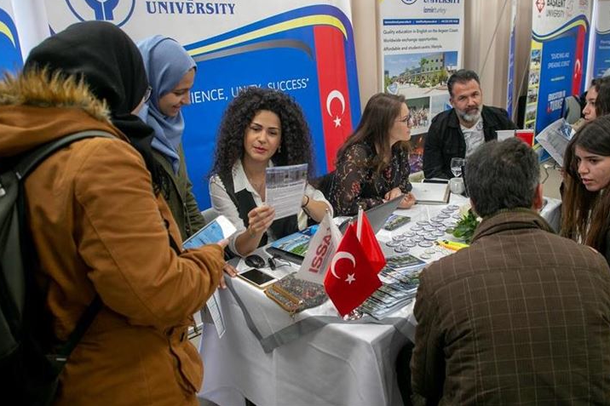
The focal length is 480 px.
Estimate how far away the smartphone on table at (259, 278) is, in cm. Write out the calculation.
Edge pixels: (238, 275), (276, 280)
True span ≈ 13.1 cm
Span in the image = √((276 − 238)² + (280 − 275)²) = 38 px
Distance from the camera = focal length × true span / span in the image = 480 × 13.1 / 38 = 165.5 cm
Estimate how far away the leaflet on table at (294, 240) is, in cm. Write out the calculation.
Edge pixels: (269, 247), (318, 227)
True span ≈ 21.4 cm
Span in the image = √((318 − 269)² + (247 − 227)²) = 53 px
Distance from the camera = focal length × true span / span in the image = 480 × 21.4 / 53 = 193.8 cm
